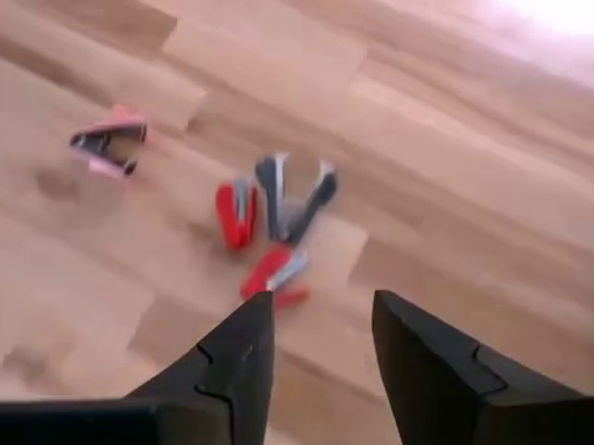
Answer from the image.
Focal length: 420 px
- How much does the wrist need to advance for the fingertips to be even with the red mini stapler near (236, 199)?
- I'd say 16.4 centimeters.
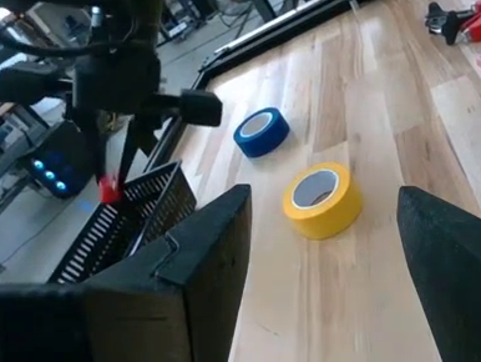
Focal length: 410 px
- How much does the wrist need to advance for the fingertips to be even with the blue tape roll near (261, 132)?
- I'd say 32.7 centimeters.
